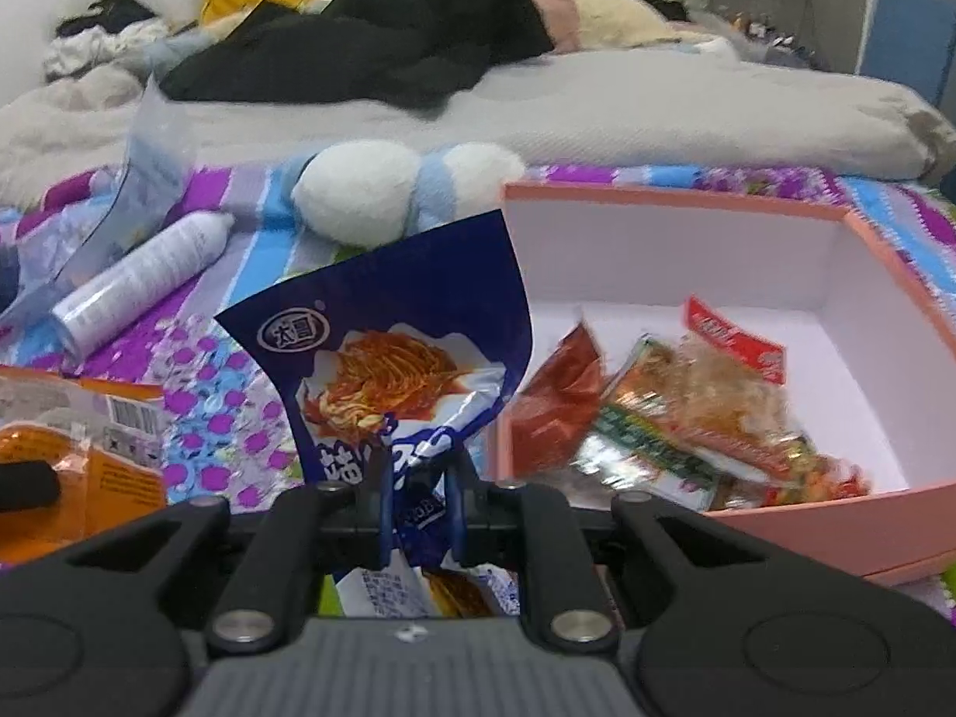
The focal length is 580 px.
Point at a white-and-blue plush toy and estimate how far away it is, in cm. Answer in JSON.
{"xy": [368, 194], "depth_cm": 52.1}
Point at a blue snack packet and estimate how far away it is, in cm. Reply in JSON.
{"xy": [403, 344], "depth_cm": 15.7}
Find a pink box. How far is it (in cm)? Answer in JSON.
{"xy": [885, 386], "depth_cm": 35.9}
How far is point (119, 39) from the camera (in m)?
1.534
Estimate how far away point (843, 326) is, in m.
0.429
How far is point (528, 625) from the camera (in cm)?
5.7
